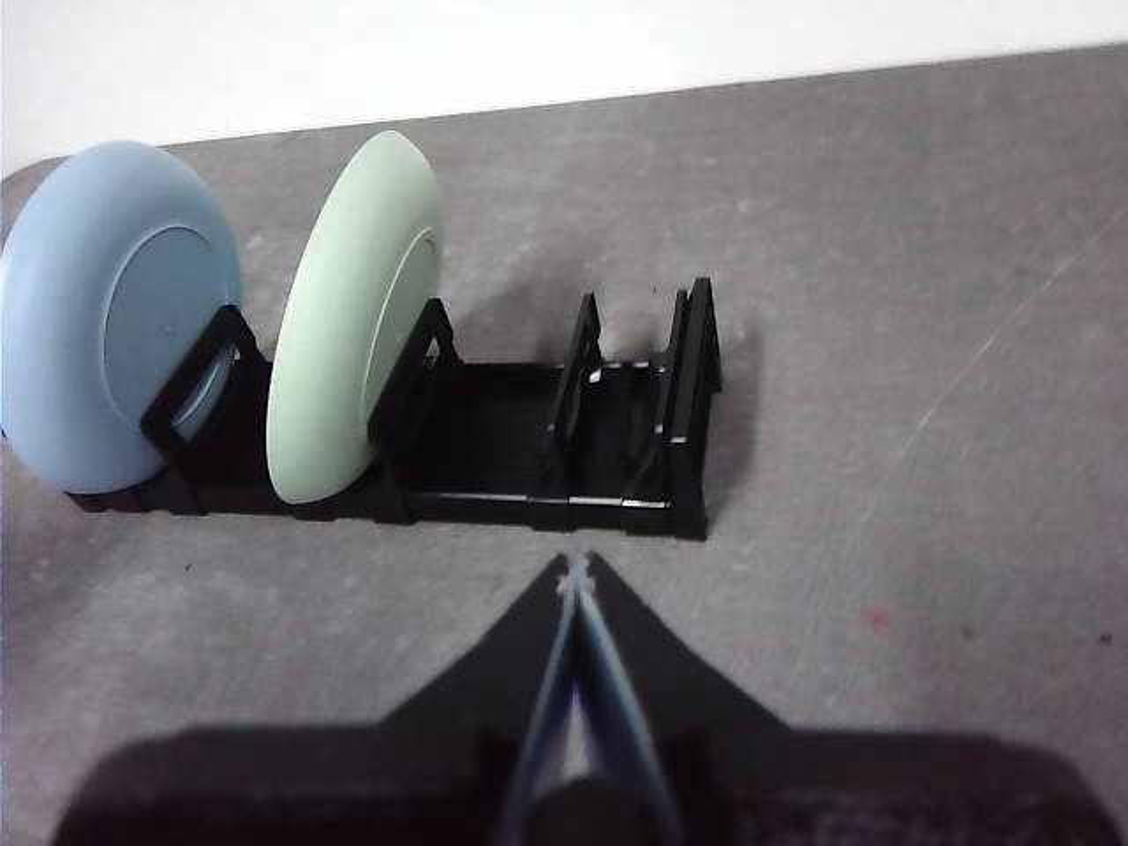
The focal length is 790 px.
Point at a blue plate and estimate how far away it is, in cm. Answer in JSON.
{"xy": [118, 265], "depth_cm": 40.2}
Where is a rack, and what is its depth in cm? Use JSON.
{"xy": [589, 439], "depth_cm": 45.6}
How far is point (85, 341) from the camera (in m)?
0.391
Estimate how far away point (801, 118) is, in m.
0.650
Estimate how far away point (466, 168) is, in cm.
70.7
